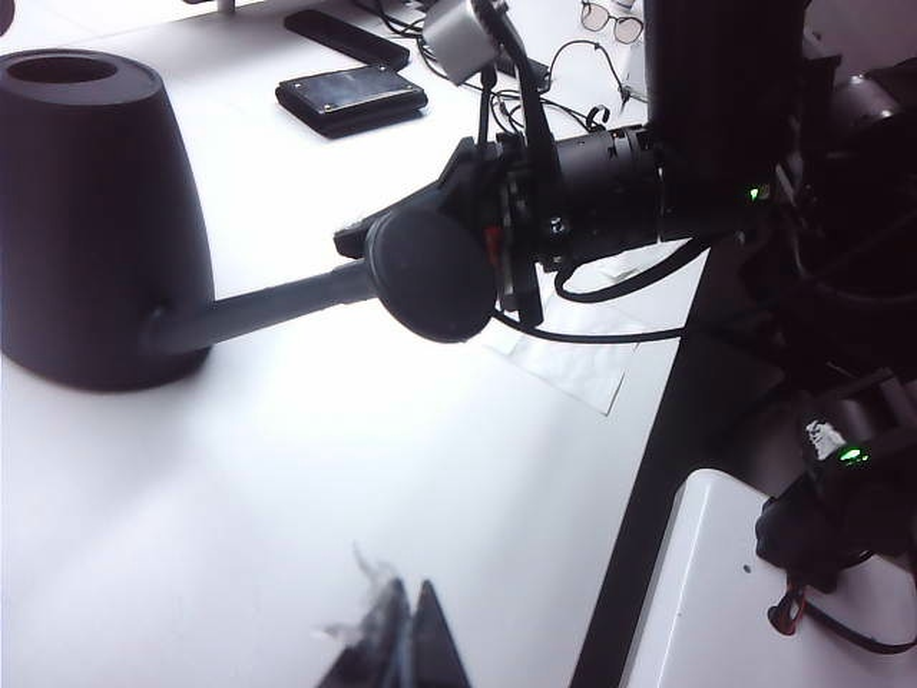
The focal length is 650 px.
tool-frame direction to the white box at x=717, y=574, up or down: down
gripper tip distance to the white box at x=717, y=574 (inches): 15.8
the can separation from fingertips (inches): 12.8
